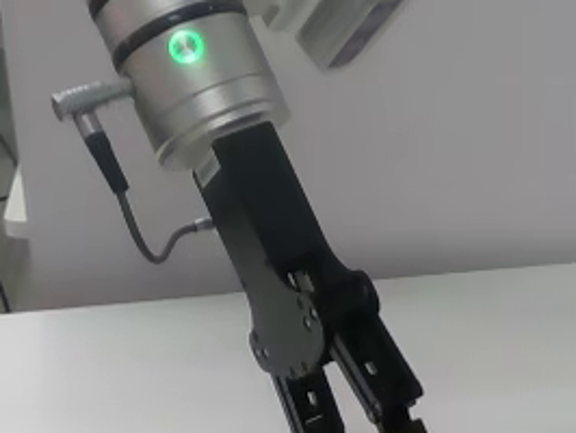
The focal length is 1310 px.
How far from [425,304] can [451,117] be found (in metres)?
0.127

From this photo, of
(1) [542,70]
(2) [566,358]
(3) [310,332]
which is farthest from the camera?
(1) [542,70]

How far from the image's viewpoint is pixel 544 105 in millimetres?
826

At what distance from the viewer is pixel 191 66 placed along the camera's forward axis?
0.488 m

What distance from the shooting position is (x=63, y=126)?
0.821m

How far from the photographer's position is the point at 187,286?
0.849 m

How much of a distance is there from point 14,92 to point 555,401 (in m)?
0.386

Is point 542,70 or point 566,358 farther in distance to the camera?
point 542,70

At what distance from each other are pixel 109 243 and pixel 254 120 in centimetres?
36.7

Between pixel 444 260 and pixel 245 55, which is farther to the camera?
pixel 444 260

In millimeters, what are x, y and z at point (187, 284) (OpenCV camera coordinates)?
(-65, 44, 849)

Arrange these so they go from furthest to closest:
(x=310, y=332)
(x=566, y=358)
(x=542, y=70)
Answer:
(x=542, y=70)
(x=566, y=358)
(x=310, y=332)

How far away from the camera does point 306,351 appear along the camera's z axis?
1.632 ft

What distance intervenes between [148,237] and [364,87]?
0.167m

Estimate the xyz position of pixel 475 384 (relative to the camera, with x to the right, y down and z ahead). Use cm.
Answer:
(9.5, 8.5, 65.8)

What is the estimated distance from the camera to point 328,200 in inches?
33.04

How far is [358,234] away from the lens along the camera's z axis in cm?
84.6

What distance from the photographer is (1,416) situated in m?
0.672

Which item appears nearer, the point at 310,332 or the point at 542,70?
the point at 310,332

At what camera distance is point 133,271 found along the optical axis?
84.8 cm

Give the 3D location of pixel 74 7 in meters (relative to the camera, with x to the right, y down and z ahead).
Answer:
(-0.126, -0.124, 0.799)

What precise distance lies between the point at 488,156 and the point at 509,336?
0.158 meters

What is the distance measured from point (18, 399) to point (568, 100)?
0.384 meters
